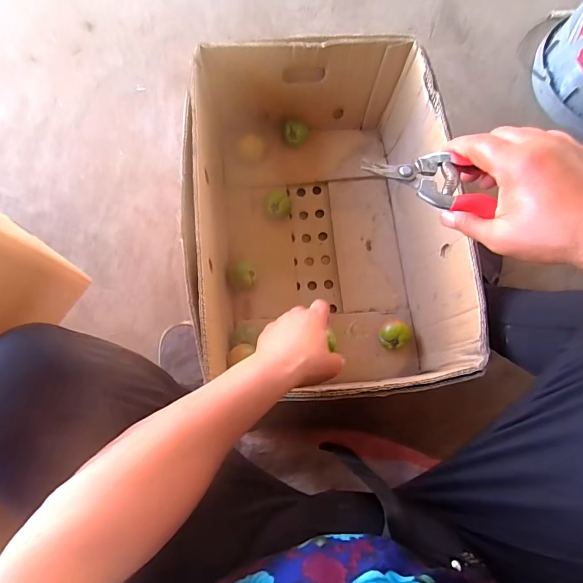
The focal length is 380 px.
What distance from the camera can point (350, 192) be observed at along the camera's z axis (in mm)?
733

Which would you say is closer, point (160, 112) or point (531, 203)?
point (531, 203)

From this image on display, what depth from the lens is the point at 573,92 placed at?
0.746m

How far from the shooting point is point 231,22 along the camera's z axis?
2.860 ft

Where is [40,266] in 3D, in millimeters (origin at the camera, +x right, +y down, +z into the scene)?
(-241, -24, 369)

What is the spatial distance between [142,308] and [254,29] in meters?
0.672

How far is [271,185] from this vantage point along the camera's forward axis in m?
0.729

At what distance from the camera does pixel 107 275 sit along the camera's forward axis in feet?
2.334

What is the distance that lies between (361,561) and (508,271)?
2.021 ft

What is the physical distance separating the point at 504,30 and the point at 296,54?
1.954ft

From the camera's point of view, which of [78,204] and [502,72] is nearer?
[78,204]

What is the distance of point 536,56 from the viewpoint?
2.686 ft

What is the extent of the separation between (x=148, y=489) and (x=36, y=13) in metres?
1.066

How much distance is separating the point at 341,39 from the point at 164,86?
43.4cm

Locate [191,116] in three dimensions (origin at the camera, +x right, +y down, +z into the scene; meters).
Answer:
(-0.140, -0.243, 0.535)

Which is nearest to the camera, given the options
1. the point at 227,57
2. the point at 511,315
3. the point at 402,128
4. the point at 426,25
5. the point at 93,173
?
the point at 511,315

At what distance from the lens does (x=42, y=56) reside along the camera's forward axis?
0.828m

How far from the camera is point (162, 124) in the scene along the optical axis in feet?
2.648

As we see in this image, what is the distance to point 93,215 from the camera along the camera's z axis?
73.9 centimetres

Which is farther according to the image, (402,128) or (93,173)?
(93,173)

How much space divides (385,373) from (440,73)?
0.682 metres

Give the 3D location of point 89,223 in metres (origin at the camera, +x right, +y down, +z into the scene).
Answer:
(-0.387, -0.130, 0.736)

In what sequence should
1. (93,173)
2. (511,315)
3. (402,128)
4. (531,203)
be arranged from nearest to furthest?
(531,203) < (511,315) < (402,128) < (93,173)
